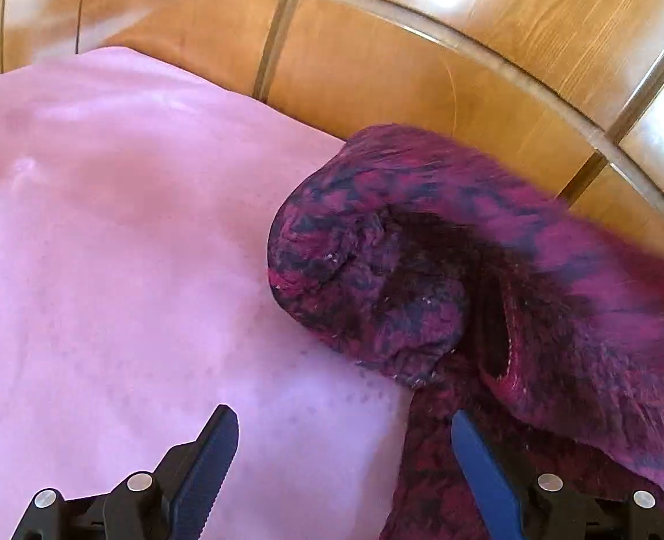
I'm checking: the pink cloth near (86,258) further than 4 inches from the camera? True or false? True
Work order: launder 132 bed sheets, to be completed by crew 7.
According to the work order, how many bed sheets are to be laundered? The work order calls for 132 bed sheets to be laundered.
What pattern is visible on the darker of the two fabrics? The darker fabric has a mottled pattern of magenta and very dark patches.
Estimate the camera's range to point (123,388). 5.0 inches
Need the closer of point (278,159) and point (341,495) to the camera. Point (341,495)
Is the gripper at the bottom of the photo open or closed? It is open.
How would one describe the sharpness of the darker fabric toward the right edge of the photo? The fabric appears blurred toward the right edge, as if in motion.
